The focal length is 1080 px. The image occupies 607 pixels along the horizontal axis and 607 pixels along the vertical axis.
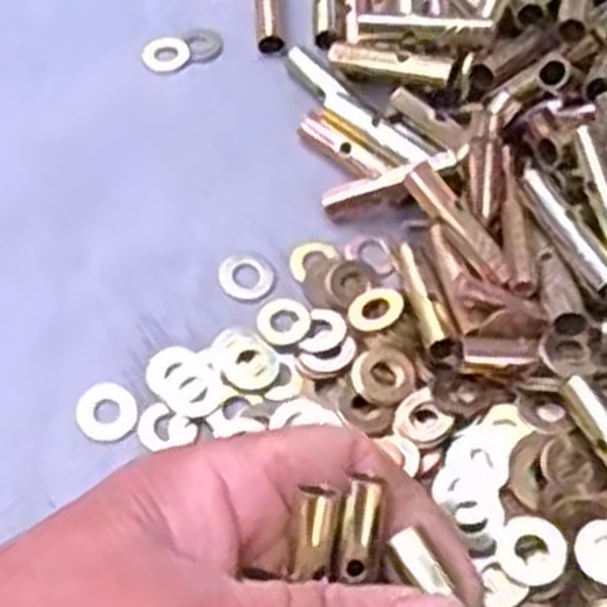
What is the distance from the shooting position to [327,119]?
35.3 centimetres

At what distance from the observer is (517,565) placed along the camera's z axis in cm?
27.9

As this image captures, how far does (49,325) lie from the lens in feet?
1.03

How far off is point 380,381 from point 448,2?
14.4 cm

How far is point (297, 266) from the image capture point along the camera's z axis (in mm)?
335

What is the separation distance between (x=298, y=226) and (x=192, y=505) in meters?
0.14

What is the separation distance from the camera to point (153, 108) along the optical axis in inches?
14.22

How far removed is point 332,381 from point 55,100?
138mm

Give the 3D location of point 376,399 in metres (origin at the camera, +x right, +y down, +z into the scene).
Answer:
(0.020, 0.027, 0.307)

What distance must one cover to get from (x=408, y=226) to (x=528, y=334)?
0.06 meters

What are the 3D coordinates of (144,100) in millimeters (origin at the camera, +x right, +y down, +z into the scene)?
(-54, -69, 363)

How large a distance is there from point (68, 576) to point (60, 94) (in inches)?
8.11

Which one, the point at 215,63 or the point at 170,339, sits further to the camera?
the point at 215,63

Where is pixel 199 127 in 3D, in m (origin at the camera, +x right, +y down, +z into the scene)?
(-0.035, -0.059, 0.360)

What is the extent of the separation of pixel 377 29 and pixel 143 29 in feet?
0.28

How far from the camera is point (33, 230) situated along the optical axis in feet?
1.08

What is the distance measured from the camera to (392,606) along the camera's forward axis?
0.691 feet

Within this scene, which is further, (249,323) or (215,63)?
(215,63)

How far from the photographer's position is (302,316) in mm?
325

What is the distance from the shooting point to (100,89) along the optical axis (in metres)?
0.36
